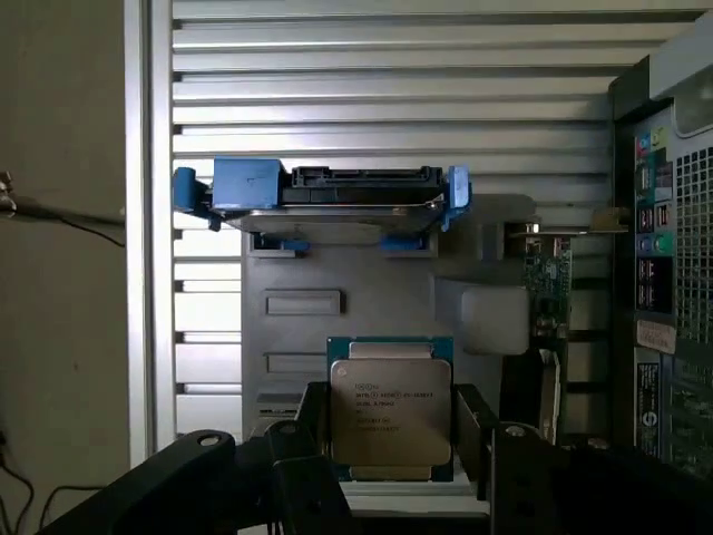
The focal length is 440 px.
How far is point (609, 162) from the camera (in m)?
0.32
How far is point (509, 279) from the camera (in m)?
0.31
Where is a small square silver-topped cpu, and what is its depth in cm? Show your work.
Location: (390, 411)
Opposite edges: (390, 359), (390, 465)
Size in the image = 465 − 359 = 106 px
Real size ≈ 3.5 cm
Depth = focal length × real size / size in the image = 440 × 3.5 / 106 = 14.5 cm
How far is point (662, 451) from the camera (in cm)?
30.4
